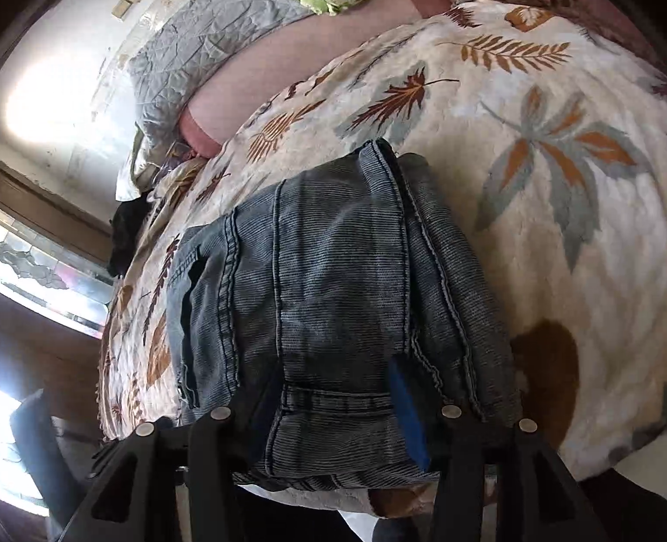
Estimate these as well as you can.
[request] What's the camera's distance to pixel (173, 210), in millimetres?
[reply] Approximately 592 mm.
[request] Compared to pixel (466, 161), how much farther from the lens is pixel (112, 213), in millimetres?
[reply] Approximately 898 mm.
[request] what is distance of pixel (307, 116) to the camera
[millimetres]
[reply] Roughly 335 mm.
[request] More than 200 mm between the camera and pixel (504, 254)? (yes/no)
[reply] no
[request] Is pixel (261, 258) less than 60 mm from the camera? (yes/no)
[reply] no
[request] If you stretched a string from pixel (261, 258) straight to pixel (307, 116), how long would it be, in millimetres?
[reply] It's about 289 mm.
